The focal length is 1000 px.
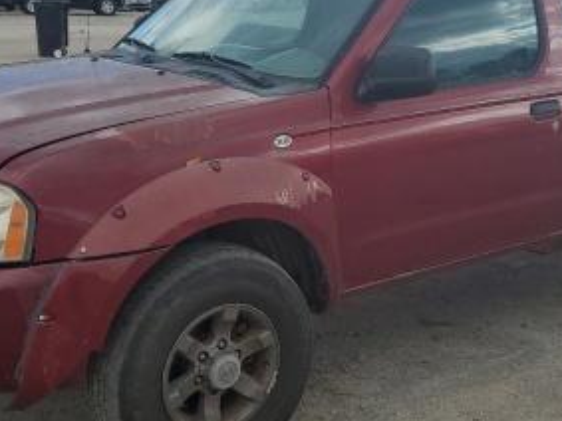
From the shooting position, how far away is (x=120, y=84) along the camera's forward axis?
12.1ft

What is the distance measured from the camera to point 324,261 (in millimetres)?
3574

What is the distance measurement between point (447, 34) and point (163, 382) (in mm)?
1794

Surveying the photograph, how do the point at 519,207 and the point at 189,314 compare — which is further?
the point at 519,207

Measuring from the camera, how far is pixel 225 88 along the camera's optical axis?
141 inches

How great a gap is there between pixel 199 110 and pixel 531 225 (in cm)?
169

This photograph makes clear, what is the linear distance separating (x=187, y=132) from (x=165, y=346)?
0.69 metres

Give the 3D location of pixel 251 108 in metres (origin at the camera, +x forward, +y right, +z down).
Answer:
(3.40, -0.10, -0.35)

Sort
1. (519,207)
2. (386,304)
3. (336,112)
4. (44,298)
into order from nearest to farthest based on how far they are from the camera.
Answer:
1. (44,298)
2. (336,112)
3. (519,207)
4. (386,304)

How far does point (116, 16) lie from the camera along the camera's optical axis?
37176 millimetres

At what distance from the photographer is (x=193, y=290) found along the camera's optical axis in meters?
3.16

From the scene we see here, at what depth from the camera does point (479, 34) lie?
405 centimetres

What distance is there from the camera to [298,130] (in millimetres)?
3451

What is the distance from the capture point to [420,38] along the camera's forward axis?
12.6ft

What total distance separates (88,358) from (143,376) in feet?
0.59

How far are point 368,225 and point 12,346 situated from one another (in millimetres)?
1377

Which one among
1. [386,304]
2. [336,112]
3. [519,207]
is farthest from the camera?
[386,304]

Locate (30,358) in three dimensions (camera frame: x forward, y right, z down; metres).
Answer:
(2.97, -0.73, 0.43)

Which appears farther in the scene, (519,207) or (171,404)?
(519,207)

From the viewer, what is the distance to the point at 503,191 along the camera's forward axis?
410cm

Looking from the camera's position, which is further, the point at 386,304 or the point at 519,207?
the point at 386,304

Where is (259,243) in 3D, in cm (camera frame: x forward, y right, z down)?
(363, -8, 12)

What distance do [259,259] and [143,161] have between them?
1.69 ft
